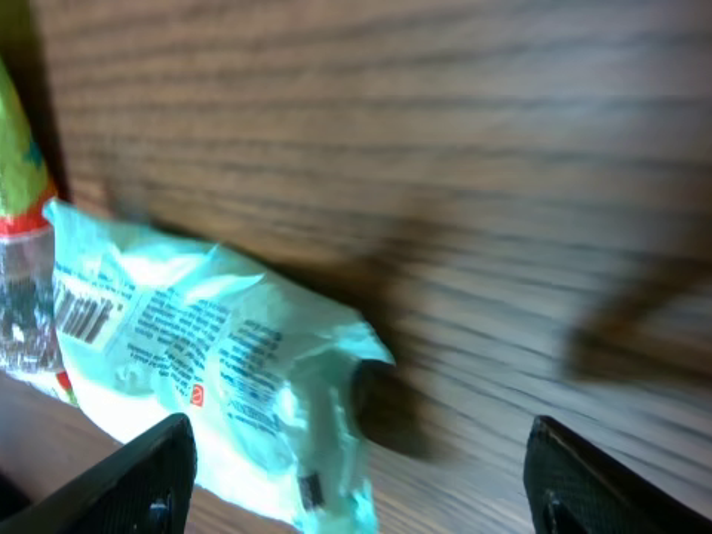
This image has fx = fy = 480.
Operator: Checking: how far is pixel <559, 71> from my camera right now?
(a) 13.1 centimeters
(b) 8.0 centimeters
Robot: (b) 8.0 centimeters
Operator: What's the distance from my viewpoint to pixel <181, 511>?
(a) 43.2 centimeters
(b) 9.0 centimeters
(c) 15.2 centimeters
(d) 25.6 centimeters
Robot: (b) 9.0 centimeters
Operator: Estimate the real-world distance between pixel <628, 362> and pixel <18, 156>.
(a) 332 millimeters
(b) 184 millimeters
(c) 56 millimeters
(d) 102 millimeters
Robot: (b) 184 millimeters
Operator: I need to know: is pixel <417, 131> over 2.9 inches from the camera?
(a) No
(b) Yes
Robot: (b) Yes
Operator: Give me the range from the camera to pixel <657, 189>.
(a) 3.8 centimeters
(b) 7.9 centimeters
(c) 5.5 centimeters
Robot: (b) 7.9 centimeters
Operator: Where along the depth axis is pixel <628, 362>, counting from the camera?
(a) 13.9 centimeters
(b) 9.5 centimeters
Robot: (b) 9.5 centimeters
